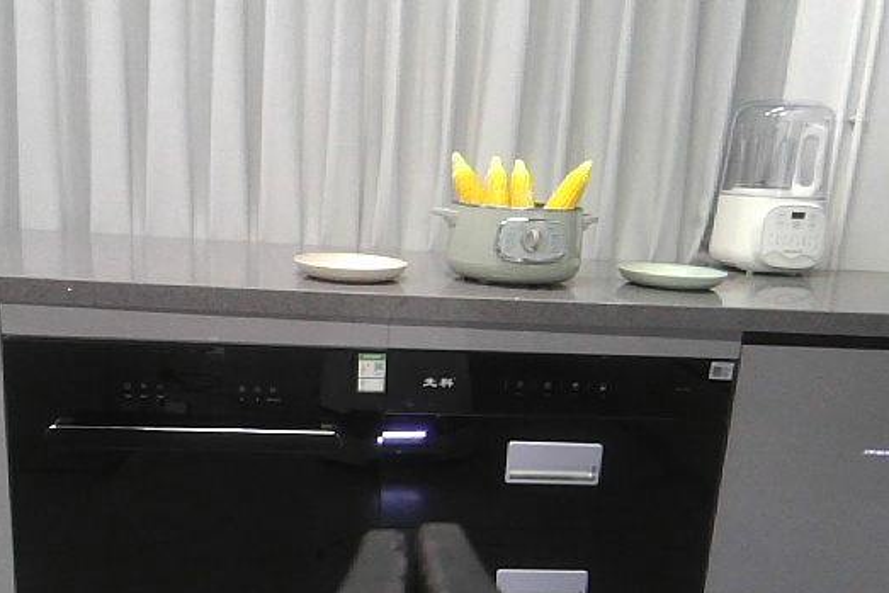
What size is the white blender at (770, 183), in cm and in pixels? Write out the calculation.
Physical size ≈ 35.6 cm
Endpoints: (765, 270), (775, 102)
Size in pixels = √((775 − 765)² + (270 − 102)²) = 168 px
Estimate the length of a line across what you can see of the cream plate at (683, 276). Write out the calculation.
Physical size ≈ 18.1 cm
Endpoints: (620, 272), (724, 280)
Size in pixels = √((724 − 620)² + (280 − 272)²) = 104 px
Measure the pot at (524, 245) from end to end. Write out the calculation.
Physical size ≈ 22.8 cm
Endpoints: (447, 242), (580, 248)
Size in pixels = √((580 − 447)² + (248 − 242)²) = 133 px
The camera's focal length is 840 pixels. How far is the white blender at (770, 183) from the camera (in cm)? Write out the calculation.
Depth = focal length × physical size / size in pixels = 840 × 35.6 / 168 = 178.0 cm
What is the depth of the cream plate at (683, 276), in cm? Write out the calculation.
Depth = focal length × physical size / size in pixels = 840 × 18.1 / 104 = 146.2 cm
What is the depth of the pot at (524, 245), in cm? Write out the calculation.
Depth = focal length × physical size / size in pixels = 840 × 22.8 / 133 = 144.0 cm
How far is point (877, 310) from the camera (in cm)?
142.5
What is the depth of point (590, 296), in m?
1.40
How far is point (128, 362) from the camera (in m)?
1.30
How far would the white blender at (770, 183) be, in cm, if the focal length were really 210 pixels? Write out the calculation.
Depth = focal length × physical size / size in pixels = 210 × 35.6 / 168 = 44.5 cm
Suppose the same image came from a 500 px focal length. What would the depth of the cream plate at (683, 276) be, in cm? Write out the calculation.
Depth = focal length × physical size / size in pixels = 500 × 18.1 / 104 = 87.0 cm
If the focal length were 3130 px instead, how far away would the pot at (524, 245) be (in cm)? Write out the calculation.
Depth = focal length × physical size / size in pixels = 3130 × 22.8 / 133 = 536.6 cm
